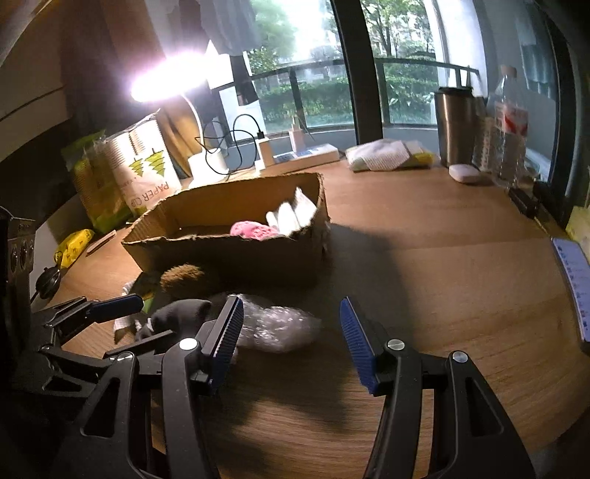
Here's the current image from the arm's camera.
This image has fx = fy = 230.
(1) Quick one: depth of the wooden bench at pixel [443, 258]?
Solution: It's 20.3 centimetres away.
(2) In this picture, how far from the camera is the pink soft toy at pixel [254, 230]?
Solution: The depth is 24.6 centimetres.
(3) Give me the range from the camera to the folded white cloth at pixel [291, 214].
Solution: The camera is 25.1 centimetres from the folded white cloth at pixel [291, 214].
